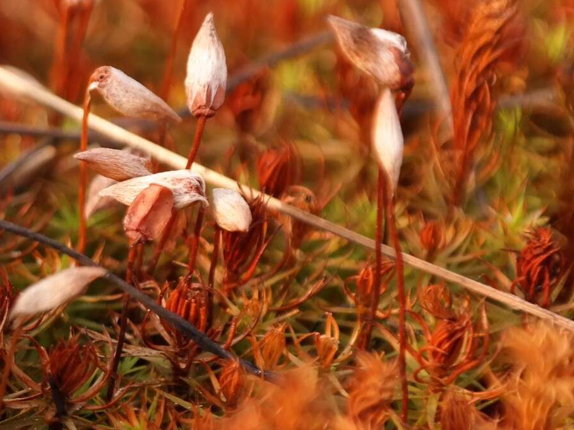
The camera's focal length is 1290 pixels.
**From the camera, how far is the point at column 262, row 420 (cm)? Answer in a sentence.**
It's roughly 8.2 cm from the lens.

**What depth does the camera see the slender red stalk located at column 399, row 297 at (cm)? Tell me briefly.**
9.4 cm.

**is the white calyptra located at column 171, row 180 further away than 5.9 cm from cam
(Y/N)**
Y

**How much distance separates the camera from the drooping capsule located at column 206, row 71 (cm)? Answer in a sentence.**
The camera is 9.7 cm from the drooping capsule located at column 206, row 71.

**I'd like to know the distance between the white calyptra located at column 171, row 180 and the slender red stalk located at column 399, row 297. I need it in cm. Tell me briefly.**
1.9 cm or so.

